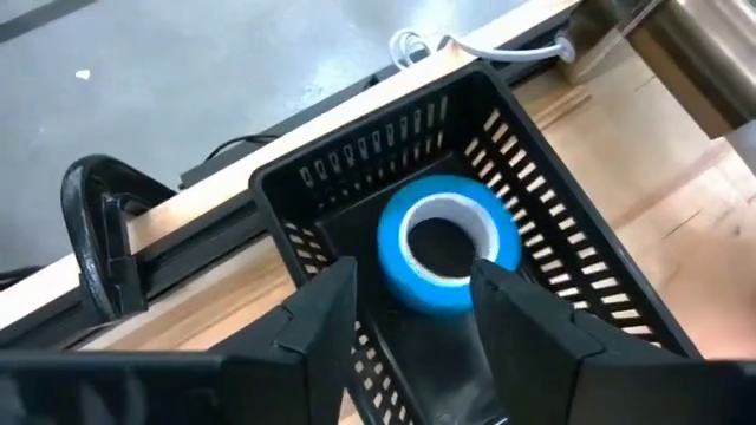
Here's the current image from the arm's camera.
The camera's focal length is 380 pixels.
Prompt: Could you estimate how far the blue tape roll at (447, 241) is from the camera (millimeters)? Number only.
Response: 194

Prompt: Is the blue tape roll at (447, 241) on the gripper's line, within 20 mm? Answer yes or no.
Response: No.

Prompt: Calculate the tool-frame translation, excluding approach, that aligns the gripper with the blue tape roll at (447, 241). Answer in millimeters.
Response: right 23 / down 23

